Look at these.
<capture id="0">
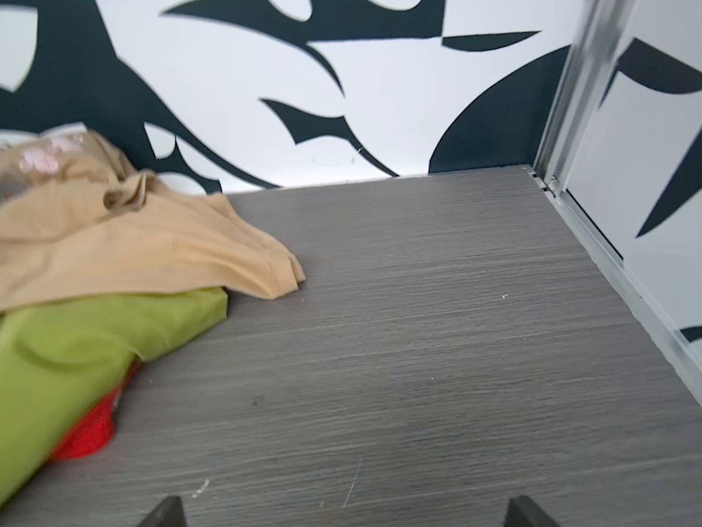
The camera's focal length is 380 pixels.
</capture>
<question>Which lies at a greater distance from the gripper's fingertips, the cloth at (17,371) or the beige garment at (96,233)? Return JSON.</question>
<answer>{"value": "beige garment"}</answer>
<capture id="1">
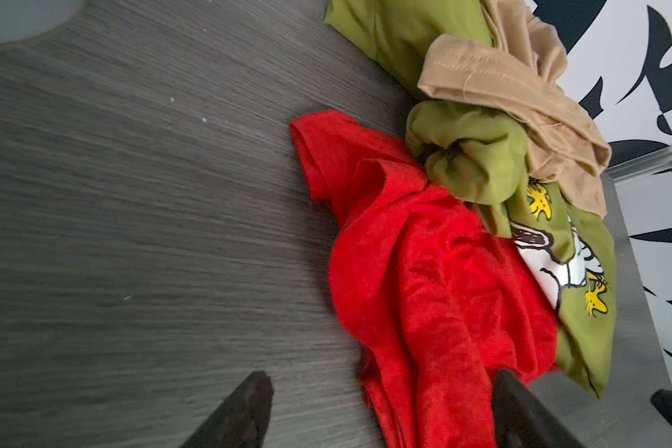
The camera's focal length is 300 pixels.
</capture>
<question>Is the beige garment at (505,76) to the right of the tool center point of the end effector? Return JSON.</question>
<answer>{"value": true}</answer>
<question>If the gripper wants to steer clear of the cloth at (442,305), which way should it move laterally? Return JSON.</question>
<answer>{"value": "left"}</answer>
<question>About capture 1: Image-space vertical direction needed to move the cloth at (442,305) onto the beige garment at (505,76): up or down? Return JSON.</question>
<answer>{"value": "up"}</answer>
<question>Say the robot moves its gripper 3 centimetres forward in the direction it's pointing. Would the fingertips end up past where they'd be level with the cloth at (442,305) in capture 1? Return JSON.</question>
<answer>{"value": false}</answer>
